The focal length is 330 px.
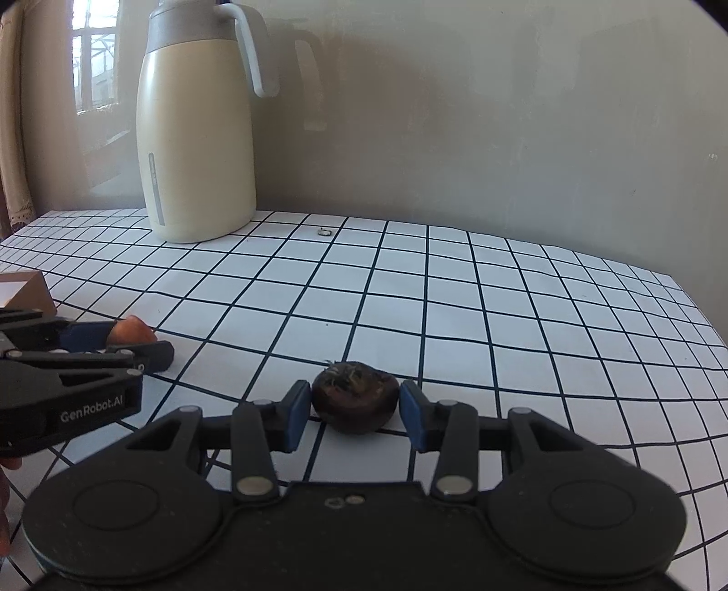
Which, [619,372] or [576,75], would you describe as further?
[576,75]

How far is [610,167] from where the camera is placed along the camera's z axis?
0.302m

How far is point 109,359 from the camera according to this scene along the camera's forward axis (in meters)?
0.129

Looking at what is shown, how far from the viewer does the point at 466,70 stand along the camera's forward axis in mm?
290

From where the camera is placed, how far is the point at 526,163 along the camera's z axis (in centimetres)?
33.3

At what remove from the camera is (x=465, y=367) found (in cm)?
20.2

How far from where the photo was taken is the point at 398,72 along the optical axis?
0.308m

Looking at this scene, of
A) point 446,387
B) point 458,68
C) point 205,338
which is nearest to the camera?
point 446,387

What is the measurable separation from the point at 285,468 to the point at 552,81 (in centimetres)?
43.6

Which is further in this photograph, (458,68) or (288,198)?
(288,198)

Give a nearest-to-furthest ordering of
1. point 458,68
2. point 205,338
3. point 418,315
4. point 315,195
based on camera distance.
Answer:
1. point 205,338
2. point 418,315
3. point 458,68
4. point 315,195

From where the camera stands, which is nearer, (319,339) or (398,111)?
(319,339)

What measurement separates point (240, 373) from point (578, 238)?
416mm

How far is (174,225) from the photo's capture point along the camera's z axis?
31.1cm

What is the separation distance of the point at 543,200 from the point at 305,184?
0.970 feet

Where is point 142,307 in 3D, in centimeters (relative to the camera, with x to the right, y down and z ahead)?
(-17.6, -0.1, 24.0)

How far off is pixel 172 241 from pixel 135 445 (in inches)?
12.57

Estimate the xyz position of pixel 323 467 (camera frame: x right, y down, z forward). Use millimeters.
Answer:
(-15, 74, 146)

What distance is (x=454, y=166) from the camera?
0.355 m

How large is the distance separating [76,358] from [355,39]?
39.1 centimetres

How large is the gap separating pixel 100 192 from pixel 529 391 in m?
0.687

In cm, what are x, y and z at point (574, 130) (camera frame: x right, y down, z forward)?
(25.5, -20.8, 29.4)

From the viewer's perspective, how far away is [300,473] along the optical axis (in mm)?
143
